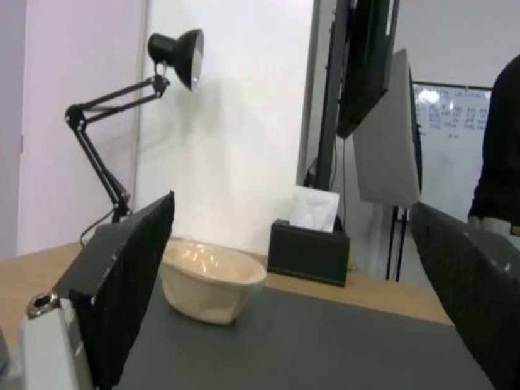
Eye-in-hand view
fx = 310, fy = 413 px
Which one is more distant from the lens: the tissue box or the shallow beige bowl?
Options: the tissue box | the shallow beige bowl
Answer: the tissue box
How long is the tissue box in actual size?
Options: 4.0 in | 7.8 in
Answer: 7.8 in
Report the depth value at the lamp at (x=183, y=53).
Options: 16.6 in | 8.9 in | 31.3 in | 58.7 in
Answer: 31.3 in
